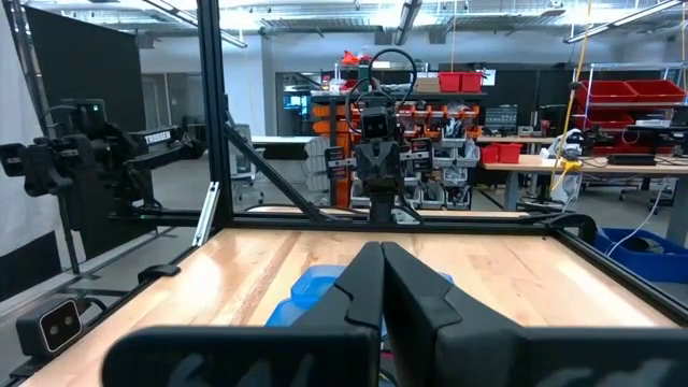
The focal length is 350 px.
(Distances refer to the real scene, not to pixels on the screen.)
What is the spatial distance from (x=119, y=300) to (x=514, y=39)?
16.449ft

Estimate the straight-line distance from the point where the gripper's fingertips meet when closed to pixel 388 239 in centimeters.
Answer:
60.7

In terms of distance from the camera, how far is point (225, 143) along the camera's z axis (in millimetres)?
738

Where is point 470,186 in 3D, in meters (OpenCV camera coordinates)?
(0.793, -0.054, 2.213)

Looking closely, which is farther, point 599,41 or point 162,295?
point 599,41

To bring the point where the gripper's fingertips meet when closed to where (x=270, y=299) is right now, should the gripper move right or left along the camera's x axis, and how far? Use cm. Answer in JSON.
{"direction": "left", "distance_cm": 11.6}

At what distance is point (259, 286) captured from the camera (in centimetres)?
52.5

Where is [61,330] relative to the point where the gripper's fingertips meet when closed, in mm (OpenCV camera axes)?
(-324, 131, 272)

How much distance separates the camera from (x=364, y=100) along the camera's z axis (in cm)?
64.6

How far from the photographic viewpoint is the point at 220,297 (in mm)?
494

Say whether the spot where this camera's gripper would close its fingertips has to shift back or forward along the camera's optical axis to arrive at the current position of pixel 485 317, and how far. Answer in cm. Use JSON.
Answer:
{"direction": "back", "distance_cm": 5.0}

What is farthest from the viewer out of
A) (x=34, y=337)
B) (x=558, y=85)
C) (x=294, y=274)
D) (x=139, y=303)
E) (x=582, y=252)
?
(x=558, y=85)

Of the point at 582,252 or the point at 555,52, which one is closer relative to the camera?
the point at 582,252

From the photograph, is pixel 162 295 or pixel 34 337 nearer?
pixel 34 337

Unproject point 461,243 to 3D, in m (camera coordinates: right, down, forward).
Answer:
(0.227, 0.095, 0.680)

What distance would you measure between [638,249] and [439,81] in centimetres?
172.1

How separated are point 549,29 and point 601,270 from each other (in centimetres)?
480.0

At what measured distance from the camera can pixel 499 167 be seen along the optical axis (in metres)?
2.156

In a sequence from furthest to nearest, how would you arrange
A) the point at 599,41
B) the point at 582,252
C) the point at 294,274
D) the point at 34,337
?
1. the point at 599,41
2. the point at 582,252
3. the point at 294,274
4. the point at 34,337

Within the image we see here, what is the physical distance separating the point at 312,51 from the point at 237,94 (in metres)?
1.192

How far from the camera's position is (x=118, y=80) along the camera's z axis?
7.620 feet

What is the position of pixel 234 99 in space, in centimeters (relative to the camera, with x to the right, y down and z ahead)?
(-152.7, -131.8, 480.0)

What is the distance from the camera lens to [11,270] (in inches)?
73.53

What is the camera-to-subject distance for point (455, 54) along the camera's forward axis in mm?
4442

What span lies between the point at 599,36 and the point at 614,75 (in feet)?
1.838

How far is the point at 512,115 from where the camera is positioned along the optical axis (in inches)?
137.39

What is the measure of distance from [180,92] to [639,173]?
498.2 centimetres
